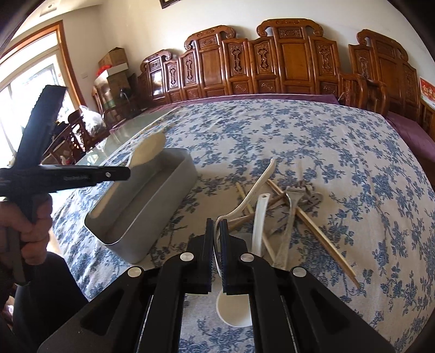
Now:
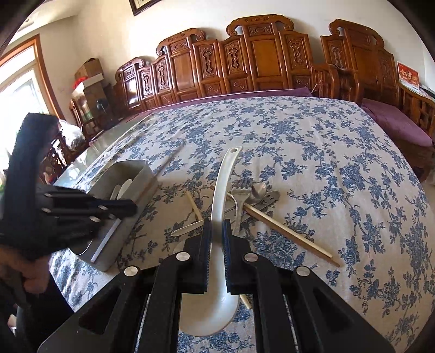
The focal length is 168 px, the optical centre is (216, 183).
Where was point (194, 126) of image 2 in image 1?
[230, 122]
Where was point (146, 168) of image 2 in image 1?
[189, 158]
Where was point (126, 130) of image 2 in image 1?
[153, 120]
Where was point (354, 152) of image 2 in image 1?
[383, 163]
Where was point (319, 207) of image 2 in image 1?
[356, 211]
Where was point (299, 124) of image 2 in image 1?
[333, 131]
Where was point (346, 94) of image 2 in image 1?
[371, 105]
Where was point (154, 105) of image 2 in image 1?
[179, 98]
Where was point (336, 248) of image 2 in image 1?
[371, 249]
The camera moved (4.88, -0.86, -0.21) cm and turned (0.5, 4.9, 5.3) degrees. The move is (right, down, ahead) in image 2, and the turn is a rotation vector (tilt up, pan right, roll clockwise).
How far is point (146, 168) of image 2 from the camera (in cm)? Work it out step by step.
Match in image 1: (189, 158)
Lens distortion: too large to triangulate
Depth by eye: about 26.9 cm
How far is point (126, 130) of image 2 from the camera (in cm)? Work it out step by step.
Match in image 1: (153, 120)
Lens distortion: too large to triangulate
Depth by eye: about 70.1 cm
